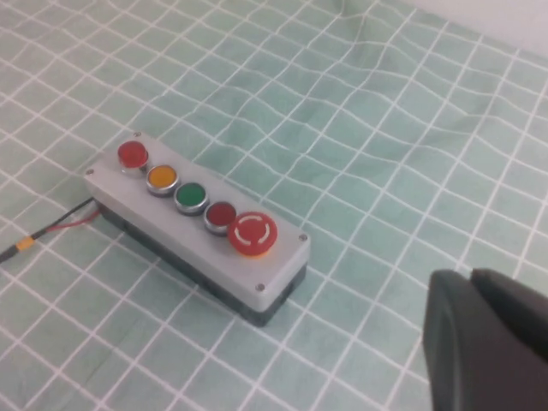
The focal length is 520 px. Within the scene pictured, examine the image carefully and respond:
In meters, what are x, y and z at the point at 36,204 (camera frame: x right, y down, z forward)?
(-0.230, -0.007, 0.521)

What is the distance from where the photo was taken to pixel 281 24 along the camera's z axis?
2.261 ft

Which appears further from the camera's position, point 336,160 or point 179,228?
point 336,160

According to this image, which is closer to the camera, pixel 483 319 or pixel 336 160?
pixel 483 319

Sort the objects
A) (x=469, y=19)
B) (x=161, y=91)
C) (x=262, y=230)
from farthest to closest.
(x=469, y=19) → (x=161, y=91) → (x=262, y=230)

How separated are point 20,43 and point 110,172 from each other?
1.065 ft

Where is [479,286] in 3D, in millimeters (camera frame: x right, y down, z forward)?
(40, 14, 98)

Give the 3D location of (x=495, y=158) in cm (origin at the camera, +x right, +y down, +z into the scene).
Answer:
(24.5, -5.6, 55.9)

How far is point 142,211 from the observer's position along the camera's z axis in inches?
17.34

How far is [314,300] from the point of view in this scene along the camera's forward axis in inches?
18.31

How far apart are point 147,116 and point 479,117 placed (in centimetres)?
37.5

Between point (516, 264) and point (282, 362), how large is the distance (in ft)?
0.786

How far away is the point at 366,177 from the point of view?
536 mm

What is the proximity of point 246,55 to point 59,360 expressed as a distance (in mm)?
417

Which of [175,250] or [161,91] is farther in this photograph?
[161,91]

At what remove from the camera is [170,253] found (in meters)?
0.457

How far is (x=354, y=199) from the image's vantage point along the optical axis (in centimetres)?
52.0

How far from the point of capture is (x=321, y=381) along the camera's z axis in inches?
16.65

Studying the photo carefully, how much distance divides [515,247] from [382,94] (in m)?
0.226

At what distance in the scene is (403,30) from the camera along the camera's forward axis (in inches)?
26.42

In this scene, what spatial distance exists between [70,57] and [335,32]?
338 millimetres

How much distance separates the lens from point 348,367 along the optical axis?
429 mm

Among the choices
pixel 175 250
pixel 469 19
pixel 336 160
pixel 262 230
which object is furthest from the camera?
pixel 469 19
